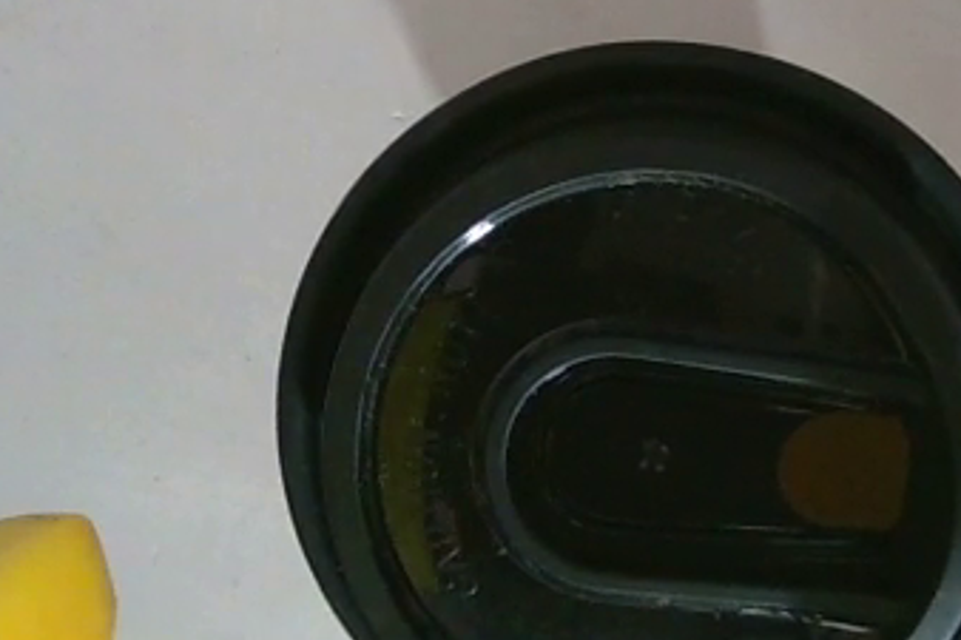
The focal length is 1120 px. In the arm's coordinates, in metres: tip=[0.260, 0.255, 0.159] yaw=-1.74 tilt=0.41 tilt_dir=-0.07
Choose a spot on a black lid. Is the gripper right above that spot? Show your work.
Black lid: at (666, 376)
Going straight down, the gripper lands at: (670, 488)
Gap right in the picture ≈ -0.001 m
Gap up in the picture ≈ 0.012 m
Picture right, in the arm's axes = (cos(yaw), sin(yaw)) = (cos(-1.74), sin(-1.74)) = (-0.168, -0.986)
Picture up, in the arm's axes = (-sin(yaw), cos(yaw)) = (0.986, -0.168)
Move = gap right × picture right + gap up × picture up = -0.001 × (-0.168, -0.986) + 0.012 × (0.986, -0.168) = (0.012, -0.001) m
Target = tip + move = (0.260, 0.255) + (0.012, -0.001) = (0.272, 0.254) m
Distance to move = √(0.012² + (-0.001)²) = 0.012 m
Lined up (within 0.02 m)? 0.012 < 0.02, so yes
